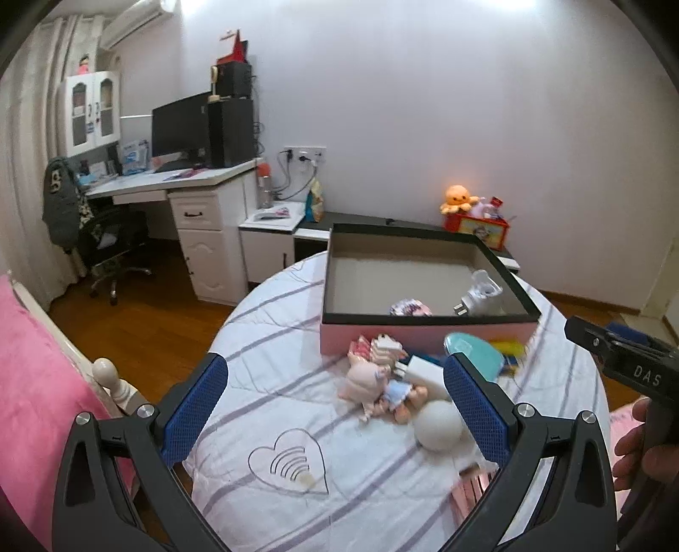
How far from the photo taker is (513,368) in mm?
244

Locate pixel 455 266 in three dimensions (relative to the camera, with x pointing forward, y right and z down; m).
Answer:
(0.439, 0.221, -0.022)

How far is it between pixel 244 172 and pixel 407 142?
869 millimetres

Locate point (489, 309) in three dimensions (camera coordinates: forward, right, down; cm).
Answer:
(29.6, 20.4, 4.0)

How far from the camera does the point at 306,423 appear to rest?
20.7 cm

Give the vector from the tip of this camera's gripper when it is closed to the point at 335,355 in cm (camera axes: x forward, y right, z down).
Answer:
(14.8, 0.3, 4.8)

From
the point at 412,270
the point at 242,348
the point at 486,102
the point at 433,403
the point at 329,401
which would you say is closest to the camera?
the point at 433,403

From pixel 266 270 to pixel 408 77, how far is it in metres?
1.298

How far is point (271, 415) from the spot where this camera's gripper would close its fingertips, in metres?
0.133

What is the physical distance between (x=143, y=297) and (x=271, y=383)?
5.411 feet

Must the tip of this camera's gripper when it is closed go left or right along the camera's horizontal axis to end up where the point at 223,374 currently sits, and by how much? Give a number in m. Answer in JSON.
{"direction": "left", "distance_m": 0.046}

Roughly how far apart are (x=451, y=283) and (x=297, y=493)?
365mm

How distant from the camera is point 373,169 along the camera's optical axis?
4.404 ft

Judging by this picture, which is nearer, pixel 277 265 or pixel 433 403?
pixel 433 403

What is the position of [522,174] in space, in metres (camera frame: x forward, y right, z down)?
(1.142, 1.100, -0.608)

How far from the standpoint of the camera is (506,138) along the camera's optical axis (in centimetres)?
106.1

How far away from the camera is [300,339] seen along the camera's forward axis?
0.296 meters

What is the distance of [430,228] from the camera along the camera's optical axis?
1386mm

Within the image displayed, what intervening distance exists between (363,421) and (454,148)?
4.663 feet

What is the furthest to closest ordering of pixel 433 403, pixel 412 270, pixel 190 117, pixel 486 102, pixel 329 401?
pixel 190 117 → pixel 486 102 → pixel 412 270 → pixel 329 401 → pixel 433 403

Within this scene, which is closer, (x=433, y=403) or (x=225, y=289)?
(x=433, y=403)

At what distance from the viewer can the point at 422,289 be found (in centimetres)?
38.2

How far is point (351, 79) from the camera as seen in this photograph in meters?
1.079

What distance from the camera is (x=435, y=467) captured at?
6.63 inches

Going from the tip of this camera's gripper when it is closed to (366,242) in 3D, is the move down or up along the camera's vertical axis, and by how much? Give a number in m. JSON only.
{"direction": "up", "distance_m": 0.099}

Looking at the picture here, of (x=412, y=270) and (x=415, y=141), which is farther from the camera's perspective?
(x=415, y=141)

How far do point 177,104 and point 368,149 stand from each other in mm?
1198
